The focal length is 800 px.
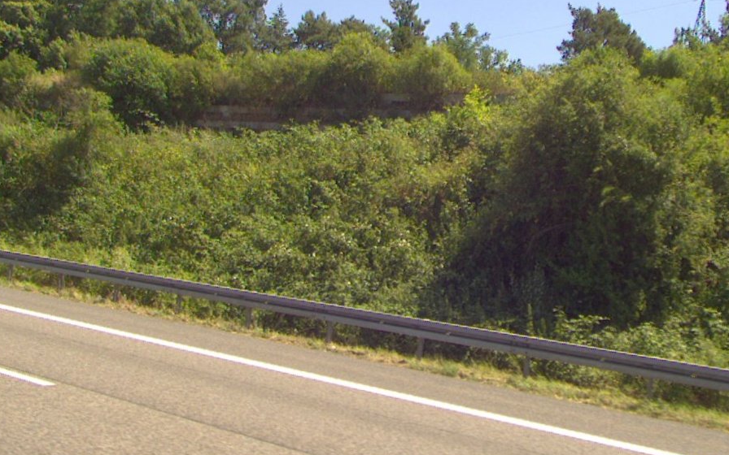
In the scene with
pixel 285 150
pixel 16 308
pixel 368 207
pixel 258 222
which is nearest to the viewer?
pixel 16 308

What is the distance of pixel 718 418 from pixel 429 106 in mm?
18683

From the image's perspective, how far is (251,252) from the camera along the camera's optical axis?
20088mm

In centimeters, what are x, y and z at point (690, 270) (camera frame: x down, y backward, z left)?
(86, -1647, -673)

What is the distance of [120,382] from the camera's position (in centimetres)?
835

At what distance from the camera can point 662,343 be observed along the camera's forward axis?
46.8 ft

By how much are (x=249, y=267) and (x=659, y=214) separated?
31.6ft

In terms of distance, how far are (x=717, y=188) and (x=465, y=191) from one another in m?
5.68

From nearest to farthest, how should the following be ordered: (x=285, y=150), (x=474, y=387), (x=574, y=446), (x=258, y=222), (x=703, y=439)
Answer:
(x=574, y=446) → (x=703, y=439) → (x=474, y=387) → (x=258, y=222) → (x=285, y=150)

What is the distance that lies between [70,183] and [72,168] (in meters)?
0.64

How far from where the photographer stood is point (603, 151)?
16.4 meters

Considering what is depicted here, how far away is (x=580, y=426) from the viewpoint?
959 cm

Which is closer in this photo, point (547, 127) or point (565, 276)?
point (565, 276)

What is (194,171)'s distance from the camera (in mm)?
25600

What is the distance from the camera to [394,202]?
20251mm

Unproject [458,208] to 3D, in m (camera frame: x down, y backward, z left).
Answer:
(-0.43, -19.62, -2.30)

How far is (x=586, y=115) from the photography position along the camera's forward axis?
16583 mm

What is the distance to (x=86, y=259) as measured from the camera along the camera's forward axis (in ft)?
71.4

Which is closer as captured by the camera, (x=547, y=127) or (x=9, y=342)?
(x=9, y=342)

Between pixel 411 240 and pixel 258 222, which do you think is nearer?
pixel 411 240

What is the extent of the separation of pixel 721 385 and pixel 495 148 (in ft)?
33.9

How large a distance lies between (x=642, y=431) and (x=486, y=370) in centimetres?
466

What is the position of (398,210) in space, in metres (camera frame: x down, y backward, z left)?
(-0.38, -19.70, -0.84)
